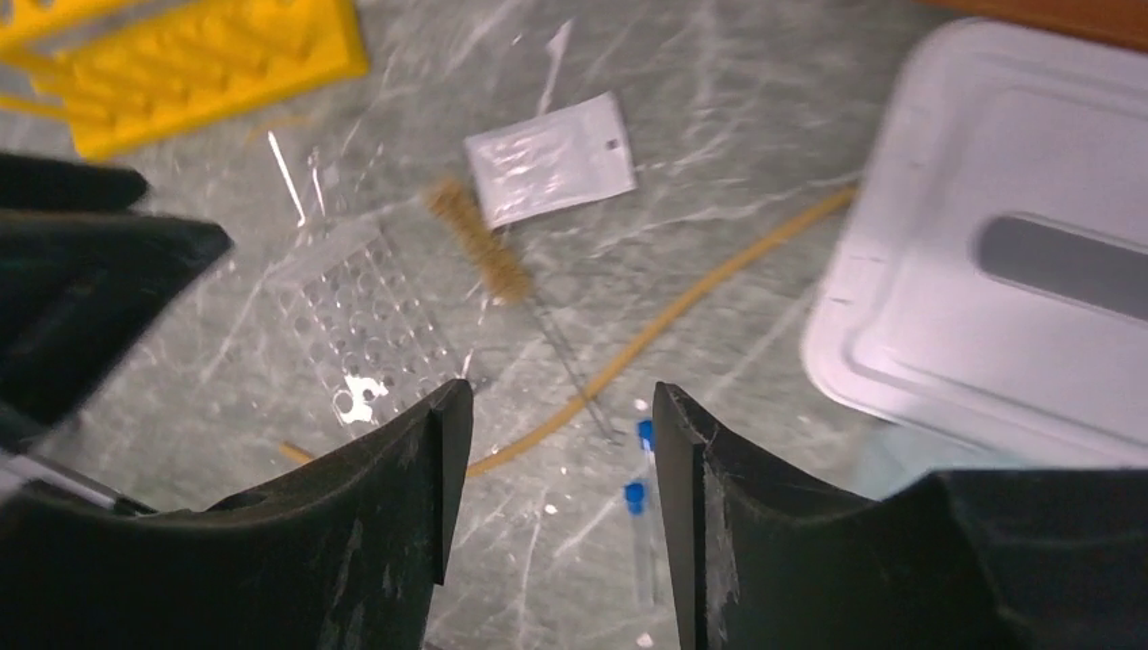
What gripper opening do I need for the white packet in cm? Round it.
=> 6 centimeters
Can you tell me which is farther away, the lid at (x=978, y=331) or the yellow holed rack?
=> the yellow holed rack
Check the length of the white packet. Give it in cm. Round it.
=> 10 centimeters
depth of the white packet
Give it in cm. Round it.
=> 36 centimeters
